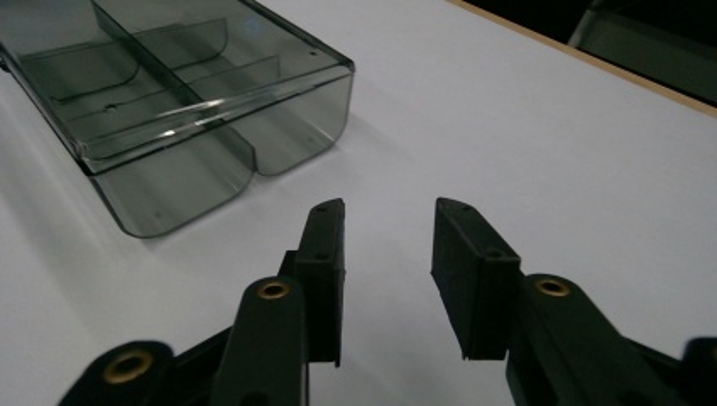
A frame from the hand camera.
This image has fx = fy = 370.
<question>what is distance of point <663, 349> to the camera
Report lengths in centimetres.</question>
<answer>around 15.7 cm</answer>
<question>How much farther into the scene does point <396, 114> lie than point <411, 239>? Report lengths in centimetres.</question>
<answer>around 6.8 cm</answer>
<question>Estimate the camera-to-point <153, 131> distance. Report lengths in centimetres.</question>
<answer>around 13.4 cm</answer>
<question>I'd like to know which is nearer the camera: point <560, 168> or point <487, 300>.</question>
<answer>point <487, 300></answer>
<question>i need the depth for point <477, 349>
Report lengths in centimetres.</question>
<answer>around 7.8 cm</answer>
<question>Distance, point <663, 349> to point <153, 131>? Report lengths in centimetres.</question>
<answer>around 22.6 cm</answer>
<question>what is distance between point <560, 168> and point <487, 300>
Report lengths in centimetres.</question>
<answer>around 19.2 cm</answer>
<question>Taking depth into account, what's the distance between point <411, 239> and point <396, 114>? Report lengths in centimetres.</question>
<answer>around 10.3 cm</answer>
